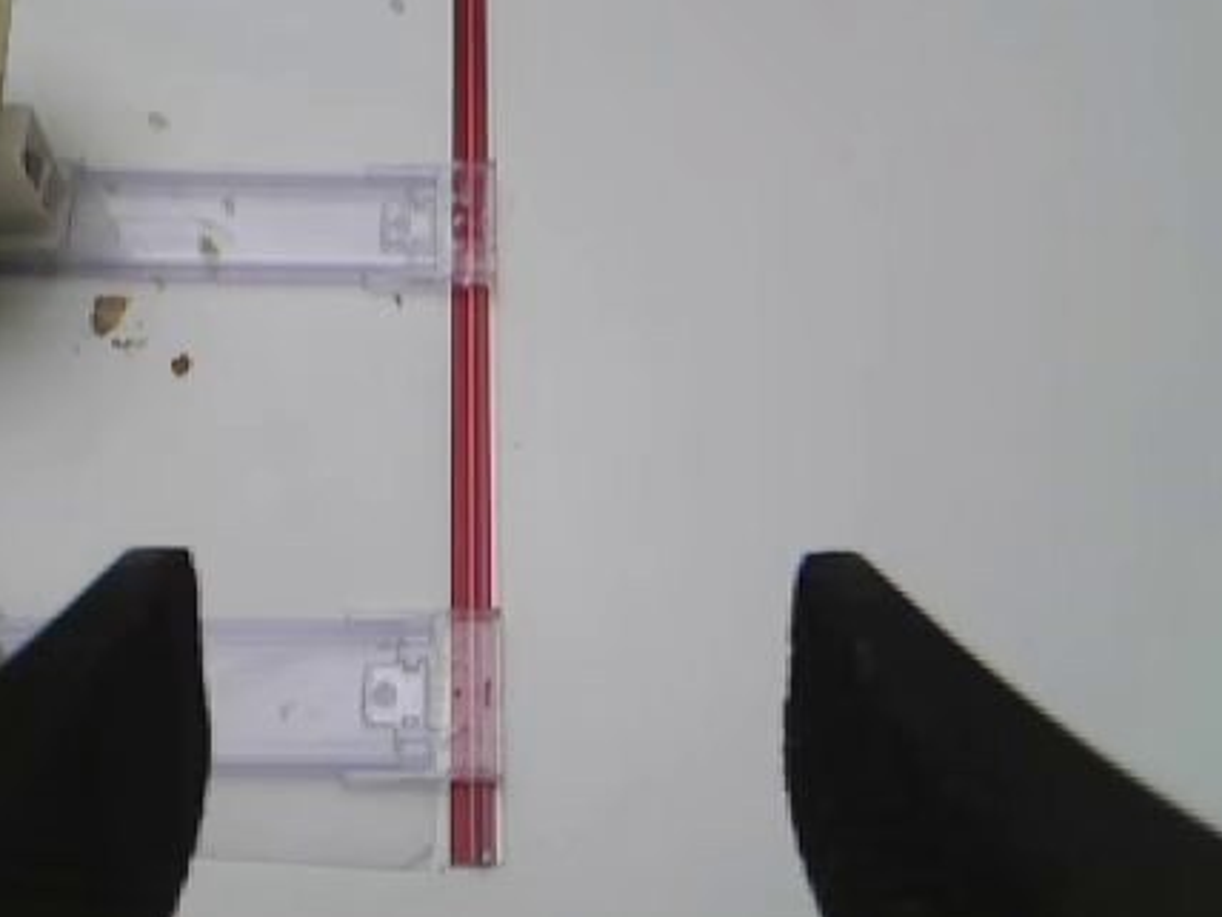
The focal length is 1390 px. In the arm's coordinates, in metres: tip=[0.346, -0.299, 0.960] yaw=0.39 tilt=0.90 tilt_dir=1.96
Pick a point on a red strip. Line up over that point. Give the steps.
Red strip: at (475, 801)
Going straight down, the gripper lands at: (475, 911)
Gap right in the picture ≈ 0.000 m
Gap up in the picture ≈ 0.022 m
Picture right, in the arm's axes = (cos(yaw), sin(yaw)) = (cos(0.39), sin(0.39)) = (0.925, 0.380)
Picture up, in the arm's axes = (-sin(yaw), cos(yaw)) = (-0.380, 0.925)
Move = gap right × picture right + gap up × picture up = 0.000 × (0.925, 0.380) + 0.022 × (-0.380, 0.925) = (-0.008, 0.020) m
Target = tip + move = (0.346, -0.299) + (-0.008, 0.020) = (0.338, -0.279) m
Length of the move = √((-0.008)² + 0.020²) = 0.022 m
Lined up before the move (within 0.02 m)? 0.022 ≥ 0.02, so no
